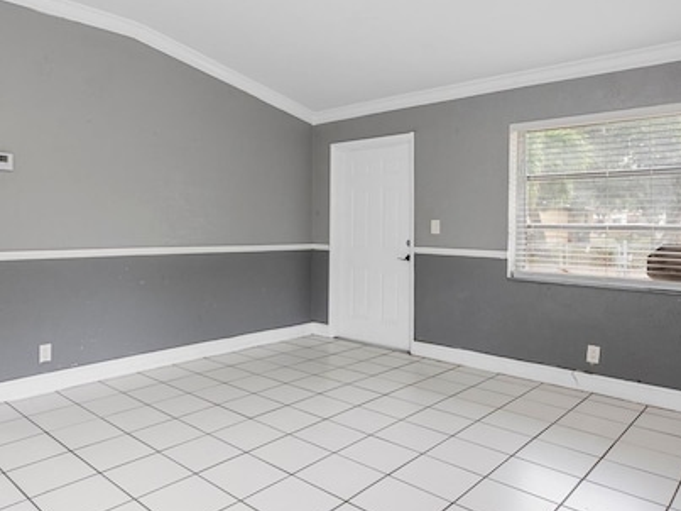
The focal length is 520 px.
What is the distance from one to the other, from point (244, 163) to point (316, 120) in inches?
45.1

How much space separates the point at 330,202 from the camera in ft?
18.5

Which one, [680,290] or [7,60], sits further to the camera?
[680,290]

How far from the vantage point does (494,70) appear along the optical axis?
14.1ft

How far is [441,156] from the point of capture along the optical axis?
4821 millimetres

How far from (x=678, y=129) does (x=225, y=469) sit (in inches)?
145

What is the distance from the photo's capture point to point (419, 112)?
4943 mm

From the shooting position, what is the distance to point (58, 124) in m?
3.51

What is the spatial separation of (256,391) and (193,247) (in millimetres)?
1466

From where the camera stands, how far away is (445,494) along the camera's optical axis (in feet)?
8.35

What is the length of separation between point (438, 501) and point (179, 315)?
9.06ft

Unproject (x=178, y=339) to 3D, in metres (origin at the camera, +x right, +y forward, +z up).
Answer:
(-1.44, 4.44, -0.74)

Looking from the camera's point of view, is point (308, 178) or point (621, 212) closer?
point (621, 212)

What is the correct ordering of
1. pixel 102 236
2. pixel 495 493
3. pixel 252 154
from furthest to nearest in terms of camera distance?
pixel 252 154, pixel 102 236, pixel 495 493

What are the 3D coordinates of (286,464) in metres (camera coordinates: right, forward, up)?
(-0.29, 2.72, -1.08)

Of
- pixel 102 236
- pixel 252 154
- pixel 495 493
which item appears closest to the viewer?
pixel 495 493

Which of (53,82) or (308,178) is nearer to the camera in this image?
(53,82)

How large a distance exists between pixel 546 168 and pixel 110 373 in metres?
3.85

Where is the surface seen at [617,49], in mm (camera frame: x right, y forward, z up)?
(1914, 3855, 1450)

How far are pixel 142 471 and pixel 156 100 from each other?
2946 mm

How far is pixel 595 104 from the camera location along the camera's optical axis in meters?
4.09

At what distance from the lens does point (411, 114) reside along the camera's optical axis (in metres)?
5.00

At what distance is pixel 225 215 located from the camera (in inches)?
191
